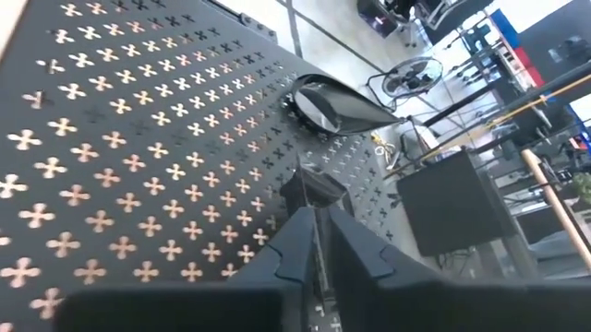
What's the range from the camera to the teardrop plate seen at (334, 112)?
=> around 19cm
you need to point at the teardrop plate seen at (334, 112) - up or down in your camera picture?
=> up
Right or left: which way to slide the gripper toward the teardrop plate seen at (334, 112)?
=> right
